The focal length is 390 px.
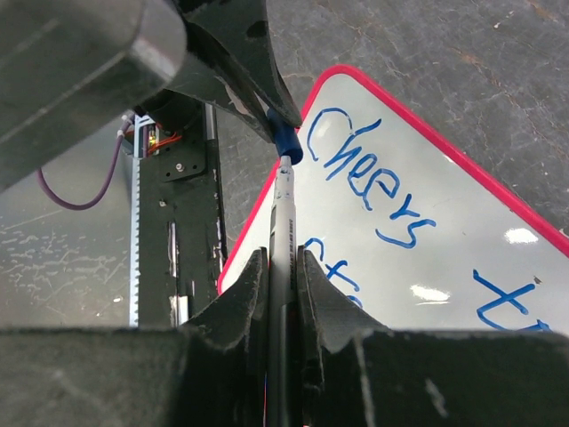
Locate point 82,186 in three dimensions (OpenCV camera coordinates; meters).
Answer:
(-0.299, -0.040, 0.569)

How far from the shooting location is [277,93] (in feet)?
0.532

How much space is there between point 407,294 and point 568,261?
9.3 cm

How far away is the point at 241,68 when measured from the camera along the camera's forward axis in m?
0.140

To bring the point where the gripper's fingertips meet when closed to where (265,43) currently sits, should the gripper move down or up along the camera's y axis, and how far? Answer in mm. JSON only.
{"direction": "up", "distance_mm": 75}

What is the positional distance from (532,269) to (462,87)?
31.8 centimetres

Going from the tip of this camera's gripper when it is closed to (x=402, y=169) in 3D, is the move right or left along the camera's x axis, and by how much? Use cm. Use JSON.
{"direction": "right", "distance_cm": 7.4}

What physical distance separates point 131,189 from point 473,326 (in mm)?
466

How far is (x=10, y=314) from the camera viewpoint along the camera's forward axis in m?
0.526

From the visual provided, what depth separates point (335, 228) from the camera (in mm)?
288

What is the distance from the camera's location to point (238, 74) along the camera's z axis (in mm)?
144

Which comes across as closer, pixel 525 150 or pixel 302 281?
pixel 302 281

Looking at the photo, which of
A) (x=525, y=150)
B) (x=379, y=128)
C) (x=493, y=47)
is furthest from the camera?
(x=493, y=47)

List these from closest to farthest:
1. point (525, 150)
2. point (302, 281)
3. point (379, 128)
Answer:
point (302, 281) → point (379, 128) → point (525, 150)

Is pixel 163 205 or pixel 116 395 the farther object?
pixel 163 205

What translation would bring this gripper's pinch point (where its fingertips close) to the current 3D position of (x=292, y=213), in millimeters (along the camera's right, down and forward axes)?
(3, -17, 3)

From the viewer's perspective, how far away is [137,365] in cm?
3.2

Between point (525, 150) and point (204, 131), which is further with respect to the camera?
point (204, 131)

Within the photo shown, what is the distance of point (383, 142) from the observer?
0.249 metres

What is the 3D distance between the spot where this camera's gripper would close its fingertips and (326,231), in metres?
0.149

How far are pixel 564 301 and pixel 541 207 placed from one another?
9.05 inches

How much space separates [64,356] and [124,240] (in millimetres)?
518

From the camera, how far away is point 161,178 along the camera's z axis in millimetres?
524

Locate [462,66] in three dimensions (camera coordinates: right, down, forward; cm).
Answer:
(21.5, -17.7, 45.9)

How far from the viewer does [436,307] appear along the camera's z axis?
9.42 inches

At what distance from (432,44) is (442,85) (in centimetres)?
6.5

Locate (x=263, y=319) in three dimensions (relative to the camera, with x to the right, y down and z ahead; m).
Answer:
(-0.005, 0.027, 0.099)
